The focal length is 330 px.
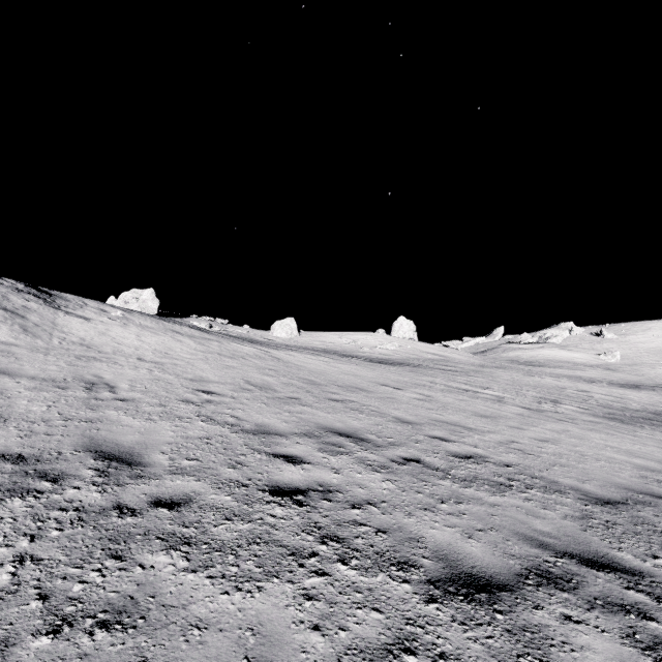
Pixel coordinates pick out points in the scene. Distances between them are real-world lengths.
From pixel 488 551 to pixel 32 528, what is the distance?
437cm

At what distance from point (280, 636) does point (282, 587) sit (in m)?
0.44

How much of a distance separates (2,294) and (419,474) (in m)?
17.3

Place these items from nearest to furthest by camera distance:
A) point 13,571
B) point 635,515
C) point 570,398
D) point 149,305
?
point 13,571 → point 635,515 → point 570,398 → point 149,305

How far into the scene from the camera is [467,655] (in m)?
2.26

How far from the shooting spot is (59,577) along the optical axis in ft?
7.94

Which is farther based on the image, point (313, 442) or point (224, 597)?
point (313, 442)

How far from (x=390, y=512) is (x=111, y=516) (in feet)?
9.89

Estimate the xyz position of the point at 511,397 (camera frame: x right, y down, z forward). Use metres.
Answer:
(9.03, 3.34, 16.56)

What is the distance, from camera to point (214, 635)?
2.14m

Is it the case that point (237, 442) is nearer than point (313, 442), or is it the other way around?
point (237, 442)

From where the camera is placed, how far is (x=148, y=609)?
2.26 metres

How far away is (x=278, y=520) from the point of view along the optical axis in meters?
3.55

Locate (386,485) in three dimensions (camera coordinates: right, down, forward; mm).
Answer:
(809, 2261, 4840)

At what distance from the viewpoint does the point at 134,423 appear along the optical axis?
5.64m

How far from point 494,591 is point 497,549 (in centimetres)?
75

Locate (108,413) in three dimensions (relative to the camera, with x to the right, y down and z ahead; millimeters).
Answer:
(-3983, 1469, 5914)

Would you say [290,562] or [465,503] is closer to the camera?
[290,562]

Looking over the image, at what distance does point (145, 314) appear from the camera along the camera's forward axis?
1942 centimetres

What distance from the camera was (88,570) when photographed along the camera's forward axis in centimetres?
252

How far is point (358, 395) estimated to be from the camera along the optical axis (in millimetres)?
11320

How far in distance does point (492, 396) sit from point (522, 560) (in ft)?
45.8

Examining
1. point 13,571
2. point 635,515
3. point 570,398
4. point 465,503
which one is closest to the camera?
point 13,571
